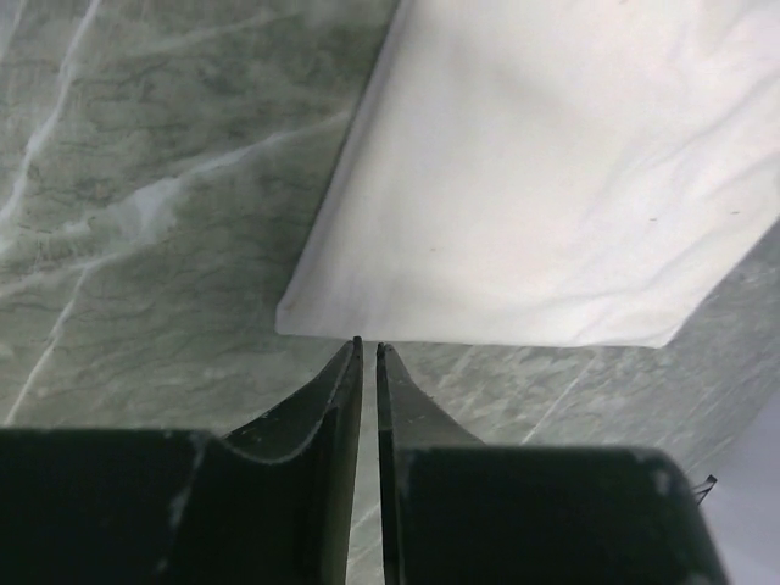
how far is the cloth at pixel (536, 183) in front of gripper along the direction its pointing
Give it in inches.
About 2.5 in
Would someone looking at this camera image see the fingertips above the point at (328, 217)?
No
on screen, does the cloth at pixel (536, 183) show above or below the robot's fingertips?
Above
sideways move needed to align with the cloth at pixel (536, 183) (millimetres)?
60 mm to the right
